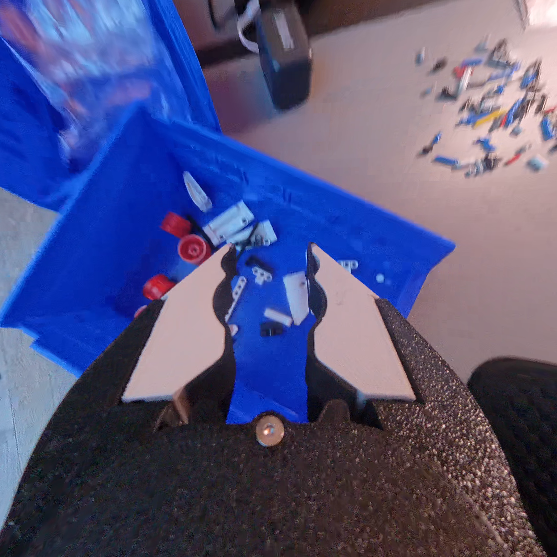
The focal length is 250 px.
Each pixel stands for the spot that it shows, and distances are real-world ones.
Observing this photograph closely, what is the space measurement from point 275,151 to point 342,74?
0.428 feet

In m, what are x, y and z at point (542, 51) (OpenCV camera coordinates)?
(0.319, -0.275, 0.296)

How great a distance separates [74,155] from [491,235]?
1.544 ft

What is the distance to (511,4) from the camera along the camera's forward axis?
304mm

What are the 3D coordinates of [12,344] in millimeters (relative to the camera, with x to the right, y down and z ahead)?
(-1061, 259, 992)

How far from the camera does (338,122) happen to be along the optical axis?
0.300 meters

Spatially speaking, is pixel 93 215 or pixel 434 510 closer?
pixel 434 510

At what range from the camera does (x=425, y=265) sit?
22.1 centimetres

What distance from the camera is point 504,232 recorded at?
10.98 inches

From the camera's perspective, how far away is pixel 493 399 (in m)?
0.250

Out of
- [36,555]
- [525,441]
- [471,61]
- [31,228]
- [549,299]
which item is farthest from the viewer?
[31,228]

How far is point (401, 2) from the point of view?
31.2cm

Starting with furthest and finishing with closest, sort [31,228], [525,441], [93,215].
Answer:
[31,228] → [525,441] → [93,215]

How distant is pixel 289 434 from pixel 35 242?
141.3cm

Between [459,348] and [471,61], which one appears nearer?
[459,348]

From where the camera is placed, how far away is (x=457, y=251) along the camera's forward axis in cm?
28.0

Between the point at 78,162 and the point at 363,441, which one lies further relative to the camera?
the point at 78,162

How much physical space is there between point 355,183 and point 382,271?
10.9 centimetres

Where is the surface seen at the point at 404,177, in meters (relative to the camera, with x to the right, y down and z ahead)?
(0.148, -0.119, 0.290)

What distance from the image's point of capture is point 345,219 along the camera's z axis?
0.712ft

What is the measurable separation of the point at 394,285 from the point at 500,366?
0.131 m

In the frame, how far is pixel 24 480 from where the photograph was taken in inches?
2.03
